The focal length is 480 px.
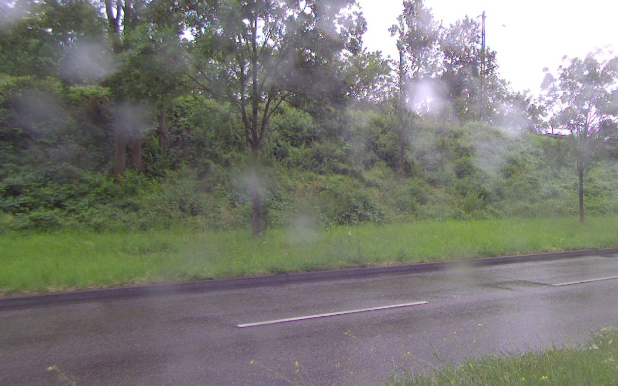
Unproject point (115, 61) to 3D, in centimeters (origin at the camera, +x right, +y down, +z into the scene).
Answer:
(-432, -285, 1137)

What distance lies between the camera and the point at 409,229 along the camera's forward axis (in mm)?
15023

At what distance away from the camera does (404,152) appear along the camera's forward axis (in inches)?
986

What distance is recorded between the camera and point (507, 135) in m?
32.8

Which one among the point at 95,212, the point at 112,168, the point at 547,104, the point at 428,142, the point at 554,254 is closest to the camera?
the point at 554,254

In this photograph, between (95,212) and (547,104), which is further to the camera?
(547,104)

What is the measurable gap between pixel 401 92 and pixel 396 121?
1.40m

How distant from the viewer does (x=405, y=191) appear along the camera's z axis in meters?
20.0

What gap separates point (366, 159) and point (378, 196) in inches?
183

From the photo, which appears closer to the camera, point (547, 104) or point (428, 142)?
point (547, 104)

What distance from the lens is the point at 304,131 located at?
2361 centimetres

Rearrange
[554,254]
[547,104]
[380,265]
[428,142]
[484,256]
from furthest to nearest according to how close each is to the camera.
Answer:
[428,142] → [547,104] → [554,254] → [484,256] → [380,265]

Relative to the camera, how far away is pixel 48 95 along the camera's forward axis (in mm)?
20576

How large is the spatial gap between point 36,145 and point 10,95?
294 cm

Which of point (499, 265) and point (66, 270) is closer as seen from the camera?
point (66, 270)

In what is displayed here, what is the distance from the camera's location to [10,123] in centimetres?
1791

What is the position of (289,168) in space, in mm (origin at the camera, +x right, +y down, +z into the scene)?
(-804, -1014, 21028)

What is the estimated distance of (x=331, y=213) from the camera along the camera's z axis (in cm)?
1724

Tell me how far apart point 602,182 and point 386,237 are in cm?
2302

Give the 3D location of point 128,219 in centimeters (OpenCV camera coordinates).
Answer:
(-528, 75, 1504)

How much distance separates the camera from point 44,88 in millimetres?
21669

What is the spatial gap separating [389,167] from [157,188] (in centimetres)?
1141

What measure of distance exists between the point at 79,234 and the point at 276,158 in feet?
30.3
